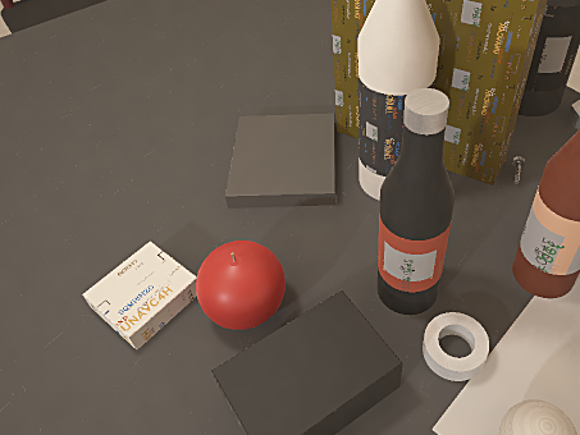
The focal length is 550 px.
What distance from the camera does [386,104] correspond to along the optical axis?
1.673ft

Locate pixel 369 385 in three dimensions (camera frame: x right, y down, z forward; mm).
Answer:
(63, 131, 433)

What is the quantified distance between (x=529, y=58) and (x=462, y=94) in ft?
0.237

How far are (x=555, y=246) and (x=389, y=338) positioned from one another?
0.168m

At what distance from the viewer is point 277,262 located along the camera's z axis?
0.507 metres

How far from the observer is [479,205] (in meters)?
0.596

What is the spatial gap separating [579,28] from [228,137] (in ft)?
1.446

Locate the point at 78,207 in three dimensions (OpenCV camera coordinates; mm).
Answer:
(-240, -12, 655)

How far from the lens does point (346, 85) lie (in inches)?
24.83

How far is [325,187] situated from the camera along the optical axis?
608 millimetres

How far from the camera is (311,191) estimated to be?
1.988 feet

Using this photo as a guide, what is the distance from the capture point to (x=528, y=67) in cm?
52.4

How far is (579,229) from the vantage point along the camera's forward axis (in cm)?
43.3
